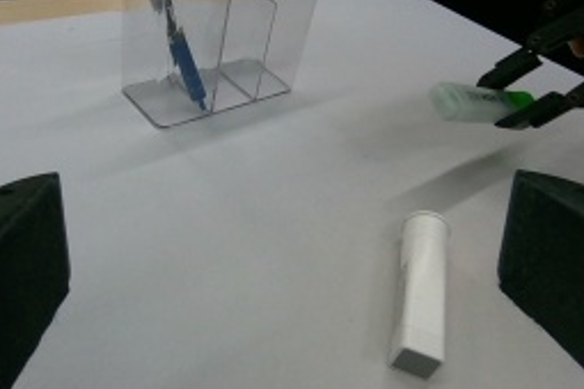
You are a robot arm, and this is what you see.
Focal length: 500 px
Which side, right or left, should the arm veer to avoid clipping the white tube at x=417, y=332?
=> left
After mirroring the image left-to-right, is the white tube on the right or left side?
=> left
